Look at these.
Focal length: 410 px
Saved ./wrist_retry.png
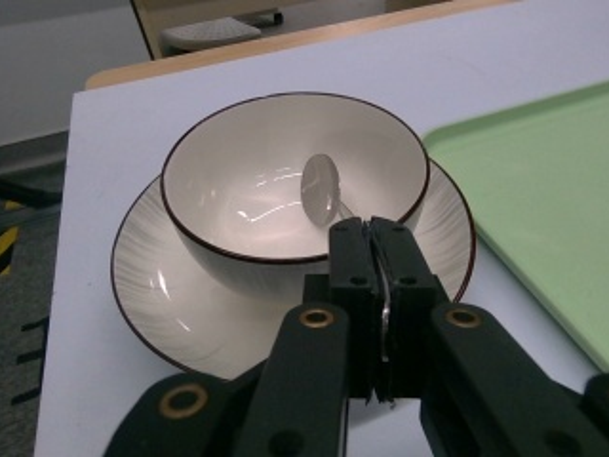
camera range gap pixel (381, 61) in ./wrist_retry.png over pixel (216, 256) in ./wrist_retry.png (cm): 25.7
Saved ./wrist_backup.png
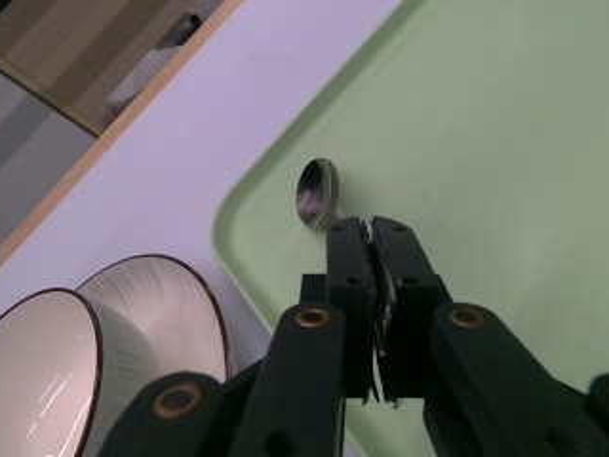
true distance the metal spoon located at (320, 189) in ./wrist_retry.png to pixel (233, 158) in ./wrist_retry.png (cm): 4.7
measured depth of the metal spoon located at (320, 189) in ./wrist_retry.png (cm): 21.0
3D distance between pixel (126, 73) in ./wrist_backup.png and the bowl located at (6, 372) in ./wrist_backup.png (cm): 136.2
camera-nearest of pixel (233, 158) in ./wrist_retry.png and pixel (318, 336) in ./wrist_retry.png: pixel (318, 336) in ./wrist_retry.png
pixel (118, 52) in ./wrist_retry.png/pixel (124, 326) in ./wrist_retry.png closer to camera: pixel (124, 326) in ./wrist_retry.png
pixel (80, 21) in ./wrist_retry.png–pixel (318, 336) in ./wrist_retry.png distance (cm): 143.4
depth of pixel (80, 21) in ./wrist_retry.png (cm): 120.0
